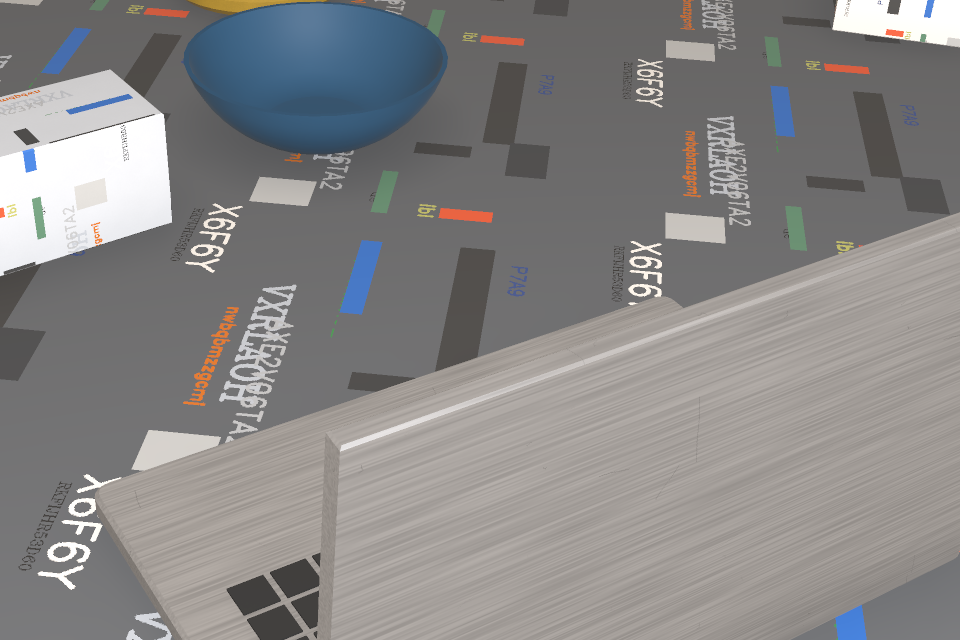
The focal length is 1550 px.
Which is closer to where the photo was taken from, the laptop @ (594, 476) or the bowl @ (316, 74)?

The nearer one is the laptop.

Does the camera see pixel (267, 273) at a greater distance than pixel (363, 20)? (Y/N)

N

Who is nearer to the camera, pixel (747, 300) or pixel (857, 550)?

pixel (747, 300)

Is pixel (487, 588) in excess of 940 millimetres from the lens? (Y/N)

N

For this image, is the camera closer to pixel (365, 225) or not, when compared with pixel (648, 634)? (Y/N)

N

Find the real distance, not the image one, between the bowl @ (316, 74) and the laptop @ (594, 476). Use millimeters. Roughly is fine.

They're about 582 millimetres apart.

